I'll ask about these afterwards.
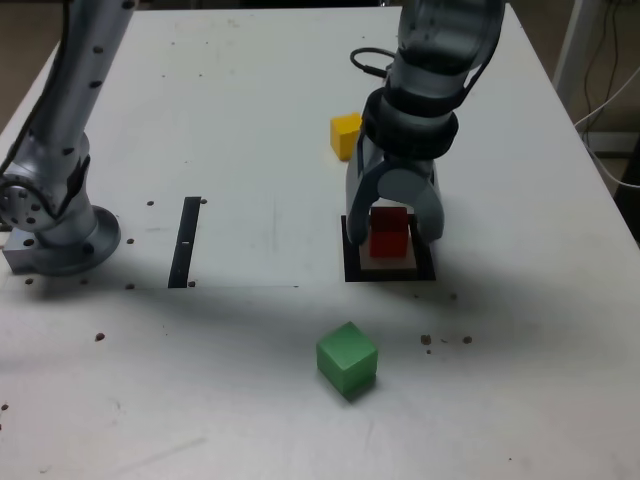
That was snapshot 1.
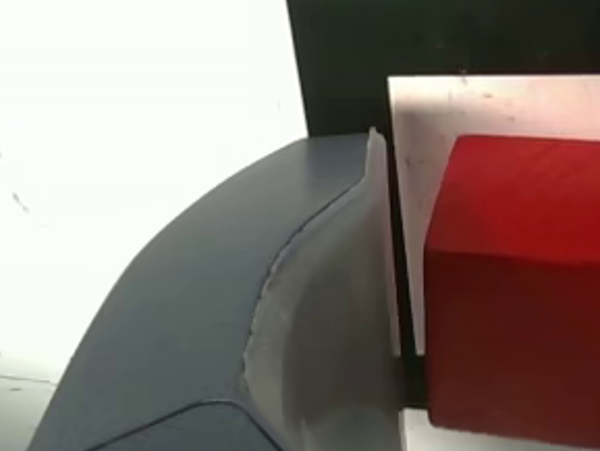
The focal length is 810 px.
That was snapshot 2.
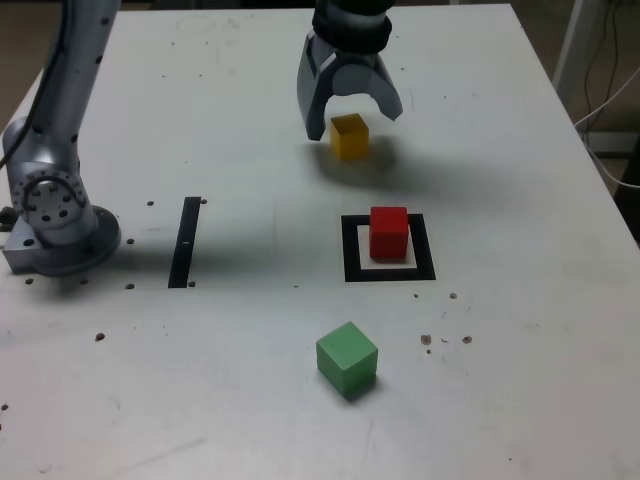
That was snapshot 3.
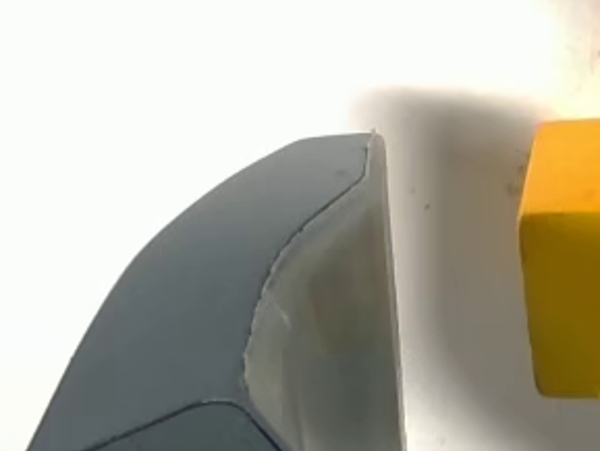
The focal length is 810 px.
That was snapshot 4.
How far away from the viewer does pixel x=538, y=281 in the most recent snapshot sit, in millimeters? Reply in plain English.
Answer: The z-distance from the camera to pixel x=538, y=281 in the most recent snapshot is 136 millimeters.
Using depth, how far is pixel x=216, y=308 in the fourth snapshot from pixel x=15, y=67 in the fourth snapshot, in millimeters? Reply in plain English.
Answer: A straight line from pixel x=216, y=308 in the fourth snapshot to pixel x=15, y=67 in the fourth snapshot would be 141 millimeters long.
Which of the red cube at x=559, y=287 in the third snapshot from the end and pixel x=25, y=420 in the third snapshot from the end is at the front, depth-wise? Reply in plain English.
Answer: From the camera's viewpoint, the closer of the red cube at x=559, y=287 in the third snapshot from the end and pixel x=25, y=420 in the third snapshot from the end is the red cube at x=559, y=287 in the third snapshot from the end.
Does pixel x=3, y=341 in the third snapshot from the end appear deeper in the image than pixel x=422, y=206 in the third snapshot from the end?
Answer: Yes.
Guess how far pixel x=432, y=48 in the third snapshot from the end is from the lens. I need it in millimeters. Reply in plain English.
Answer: From the lens, pixel x=432, y=48 in the third snapshot from the end is about 149 millimeters away.
